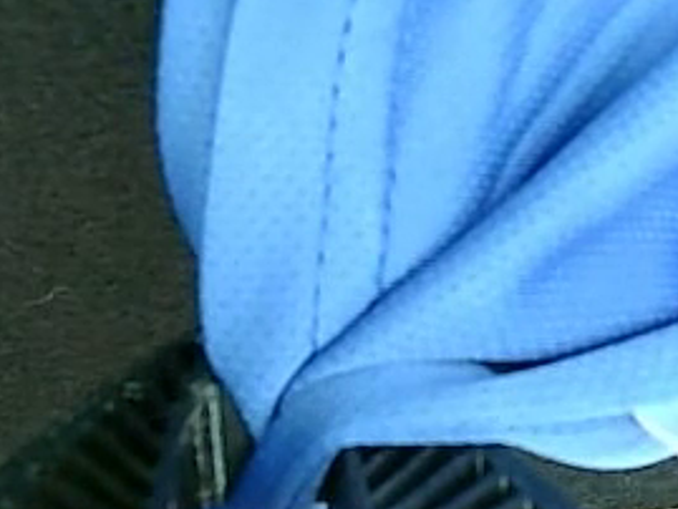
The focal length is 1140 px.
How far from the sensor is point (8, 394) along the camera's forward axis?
19.3 cm

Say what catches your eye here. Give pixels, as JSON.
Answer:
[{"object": "blue shirt", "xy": [598, 39]}]

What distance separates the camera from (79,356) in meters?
0.19

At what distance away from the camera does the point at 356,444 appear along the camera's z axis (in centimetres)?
11.5

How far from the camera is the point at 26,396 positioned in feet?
0.64

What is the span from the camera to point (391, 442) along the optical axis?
4.53 inches

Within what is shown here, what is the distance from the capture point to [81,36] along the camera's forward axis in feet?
0.49

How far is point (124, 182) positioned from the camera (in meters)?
0.17
